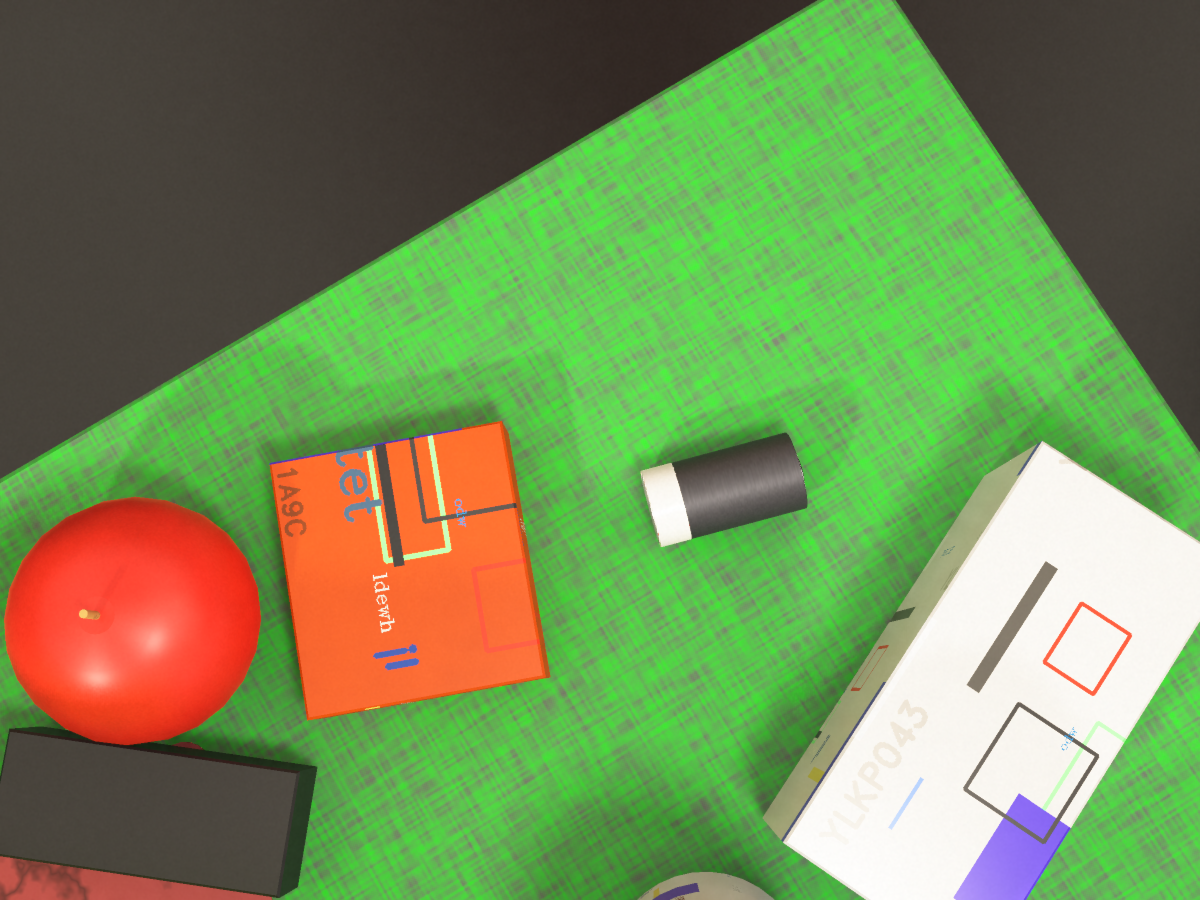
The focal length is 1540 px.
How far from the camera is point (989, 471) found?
0.52m

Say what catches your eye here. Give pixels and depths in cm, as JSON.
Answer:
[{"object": "box", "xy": [408, 571], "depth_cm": 49.2}, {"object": "battery", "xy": [724, 489], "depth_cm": 49.4}]

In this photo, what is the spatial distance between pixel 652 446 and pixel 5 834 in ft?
0.79

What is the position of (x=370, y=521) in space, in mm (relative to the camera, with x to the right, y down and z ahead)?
(-74, 23, 495)

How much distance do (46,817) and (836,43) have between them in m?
0.37

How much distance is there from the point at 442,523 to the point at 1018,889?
205 mm

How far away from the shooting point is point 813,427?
1.713 feet

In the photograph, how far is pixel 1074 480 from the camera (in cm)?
43.9

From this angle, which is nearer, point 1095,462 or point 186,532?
point 186,532

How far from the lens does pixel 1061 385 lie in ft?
1.71

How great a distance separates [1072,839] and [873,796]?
0.11 meters

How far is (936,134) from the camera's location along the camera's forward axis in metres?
0.54

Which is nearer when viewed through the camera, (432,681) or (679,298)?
(432,681)

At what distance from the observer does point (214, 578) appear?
0.47m

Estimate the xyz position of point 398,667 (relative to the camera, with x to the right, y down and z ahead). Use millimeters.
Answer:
(-64, 69, 488)

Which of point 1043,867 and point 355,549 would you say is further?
point 355,549

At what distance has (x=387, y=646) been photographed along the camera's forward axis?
48.9 centimetres

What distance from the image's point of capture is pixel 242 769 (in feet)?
1.58
